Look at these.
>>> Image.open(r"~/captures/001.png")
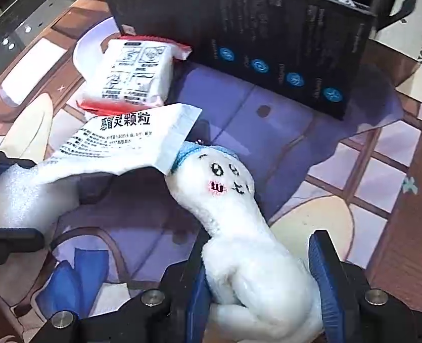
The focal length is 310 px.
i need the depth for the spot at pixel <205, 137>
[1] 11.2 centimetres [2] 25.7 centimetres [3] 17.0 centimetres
[3]
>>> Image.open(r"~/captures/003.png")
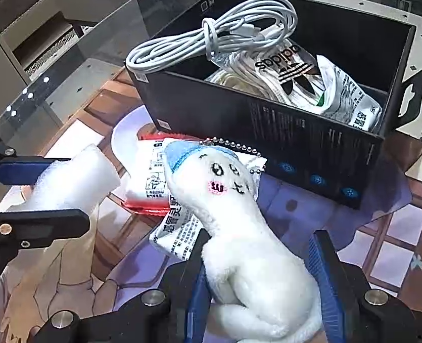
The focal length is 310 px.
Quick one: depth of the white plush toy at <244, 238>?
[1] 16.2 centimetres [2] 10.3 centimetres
[2]
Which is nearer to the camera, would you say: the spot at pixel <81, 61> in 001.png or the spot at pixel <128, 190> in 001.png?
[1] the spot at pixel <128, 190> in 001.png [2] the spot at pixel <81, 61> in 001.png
[1]
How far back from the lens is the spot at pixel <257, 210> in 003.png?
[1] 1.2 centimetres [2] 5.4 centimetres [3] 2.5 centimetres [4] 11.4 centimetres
[4]
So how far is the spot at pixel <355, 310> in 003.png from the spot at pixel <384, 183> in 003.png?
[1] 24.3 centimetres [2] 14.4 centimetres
[2]
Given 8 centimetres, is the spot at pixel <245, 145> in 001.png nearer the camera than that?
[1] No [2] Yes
[1]
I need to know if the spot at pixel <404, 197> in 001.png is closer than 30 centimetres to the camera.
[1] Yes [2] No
[1]
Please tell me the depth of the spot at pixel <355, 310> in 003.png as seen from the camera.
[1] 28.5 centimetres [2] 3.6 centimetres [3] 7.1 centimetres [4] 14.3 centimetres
[3]
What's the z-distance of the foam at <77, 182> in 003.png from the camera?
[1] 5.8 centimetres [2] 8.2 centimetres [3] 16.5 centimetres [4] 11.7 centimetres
[3]
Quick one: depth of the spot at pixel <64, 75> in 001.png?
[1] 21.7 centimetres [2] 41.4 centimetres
[1]
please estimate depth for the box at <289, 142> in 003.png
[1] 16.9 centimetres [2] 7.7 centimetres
[1]
